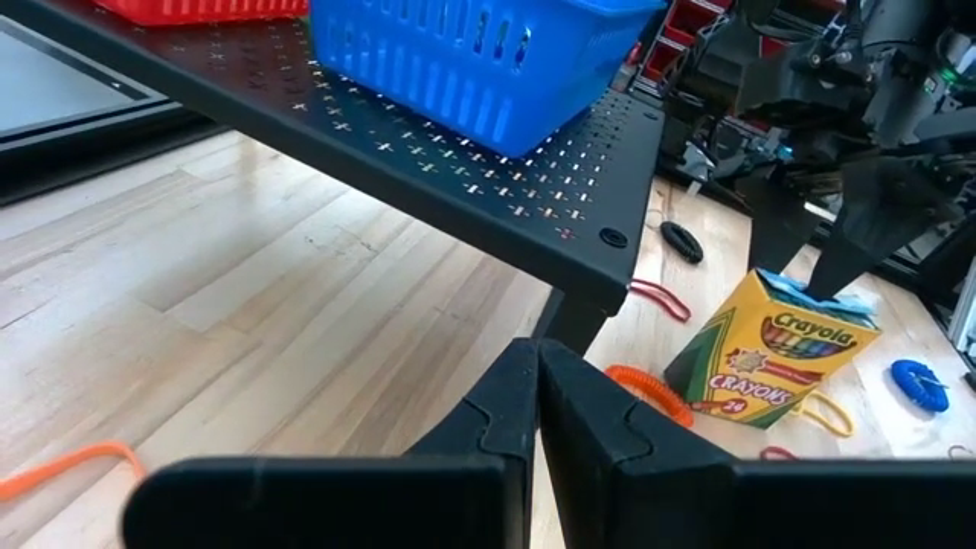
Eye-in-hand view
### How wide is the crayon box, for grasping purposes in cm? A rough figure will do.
10 centimetres

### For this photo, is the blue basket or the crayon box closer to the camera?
The blue basket

